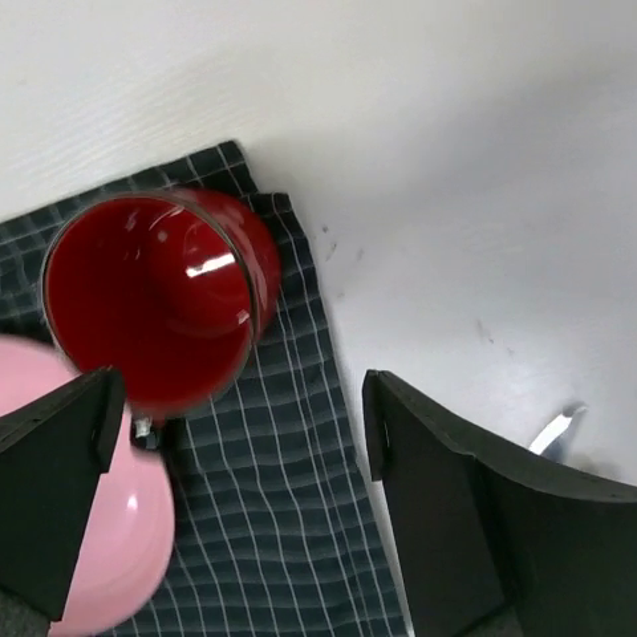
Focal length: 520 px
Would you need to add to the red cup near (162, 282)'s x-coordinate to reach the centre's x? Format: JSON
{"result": "yes"}

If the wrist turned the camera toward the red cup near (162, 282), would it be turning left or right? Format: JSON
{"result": "left"}

